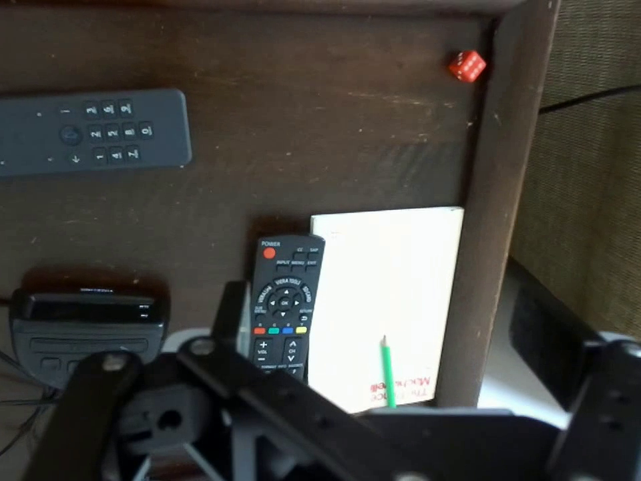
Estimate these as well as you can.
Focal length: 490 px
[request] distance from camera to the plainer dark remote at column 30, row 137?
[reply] 26.6 centimeters
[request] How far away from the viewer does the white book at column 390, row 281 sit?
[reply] 40.1 centimeters
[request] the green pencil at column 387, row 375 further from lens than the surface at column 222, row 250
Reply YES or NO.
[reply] YES
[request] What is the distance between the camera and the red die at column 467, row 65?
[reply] 34.0 centimeters
